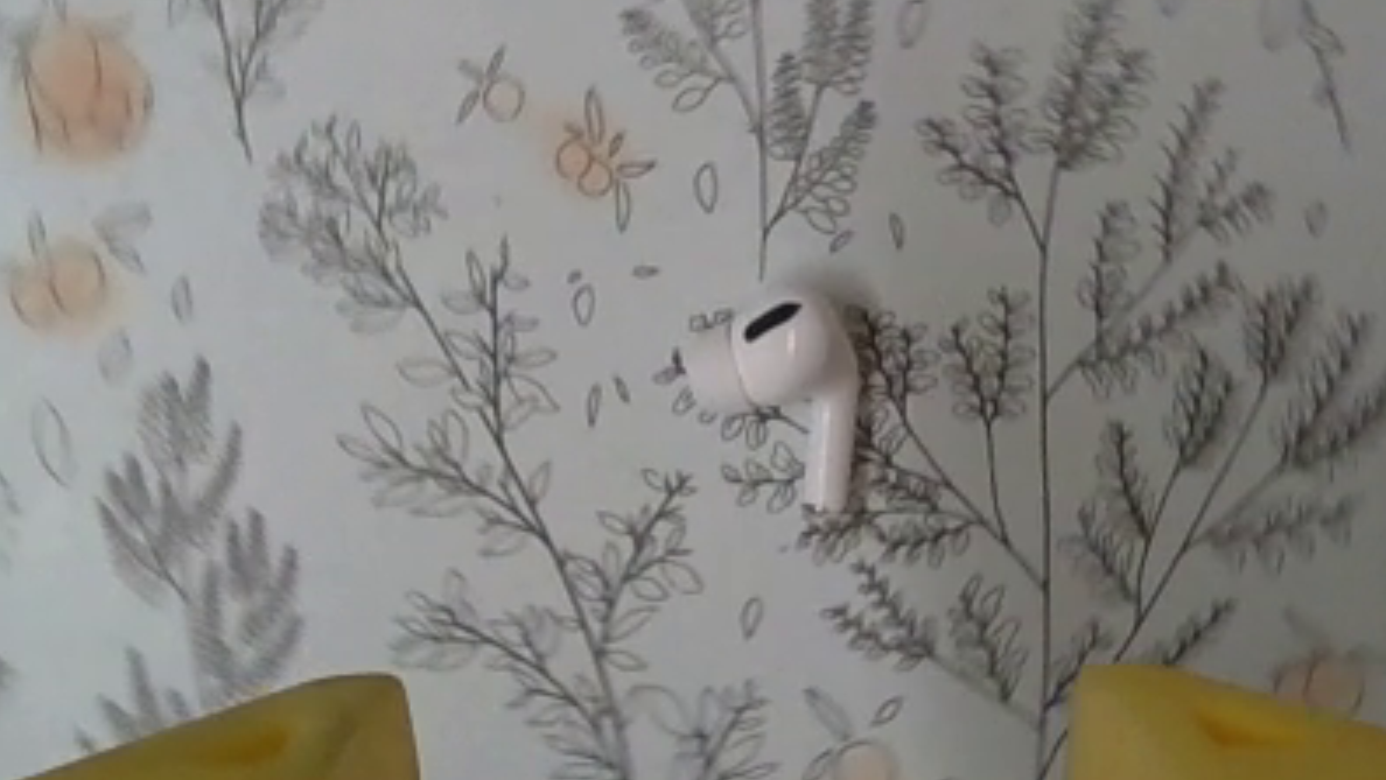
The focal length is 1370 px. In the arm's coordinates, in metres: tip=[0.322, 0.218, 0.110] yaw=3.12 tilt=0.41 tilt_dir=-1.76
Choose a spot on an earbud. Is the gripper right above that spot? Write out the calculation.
Earbud: at (782, 355)
Spot straight below the gripper: (684, 450)
Offset right in the image ≈ 0.013 m
Offset up in the image ≈ 0.014 m
Image right, in the arm's axes = (cos(yaw), sin(yaw)) = (cos(3.12), sin(3.12)) = (-1.000, 0.022)
Image up, in the arm's axes = (-sin(yaw), cos(yaw)) = (-0.022, -1.000)
Move = offset right × image right + offset up × image up = 0.013 × (-1.000, 0.022) + 0.014 × (-0.022, -1.000) = (-0.013, -0.014) m
New position = tip + move = (0.322, 0.218) + (-0.013, -0.014) = (0.309, 0.204) m
Length of the move = √((-0.013)² + (-0.014)²) = 0.019 m
Lined up (within 0.02 m)? 0.019 < 0.02, so yes
